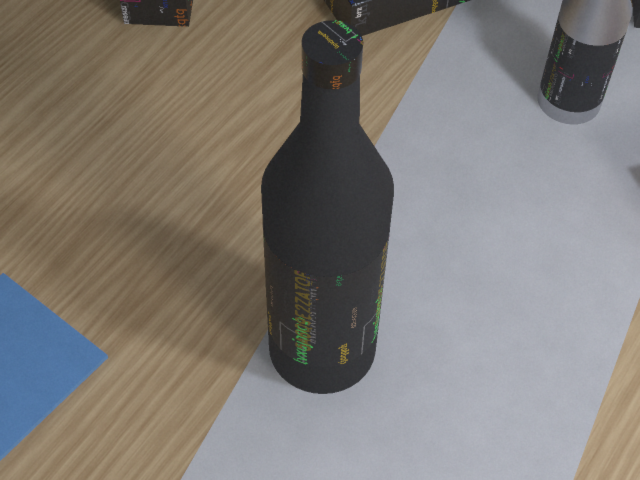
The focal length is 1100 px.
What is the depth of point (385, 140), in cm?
88.6
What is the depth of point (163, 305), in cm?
79.5
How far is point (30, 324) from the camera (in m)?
0.779
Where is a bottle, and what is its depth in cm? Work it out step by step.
Position in the image: (326, 224)
Edges: (262, 207), (392, 207)
Size in pixels = 392 - 262 = 130 px
Actual size ≈ 7.3 cm
Depth = focal length * actual size / size in pixels = 1100 * 7.3 / 130 = 61.8 cm
